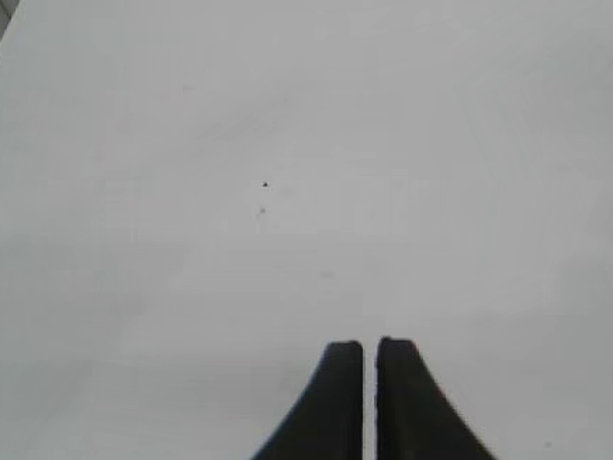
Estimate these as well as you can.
How much further away from here is point (x=14, y=130) than point (x=176, y=414)? In mm, please. Return JSON. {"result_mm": 112}
How much further away from here is point (x=182, y=161) than point (x=176, y=456)? In mm, please. Return JSON. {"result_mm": 99}
how far is point (x=14, y=130) from point (x=227, y=341) in real life
In mm, please. Return JSON. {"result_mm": 199}
Tell me the distance from the camera to point (x=409, y=312). In mm, please. Return JSON. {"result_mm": 360}
What distance is point (x=7, y=453) from the camera at? In mm, please. Return JSON. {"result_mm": 338}
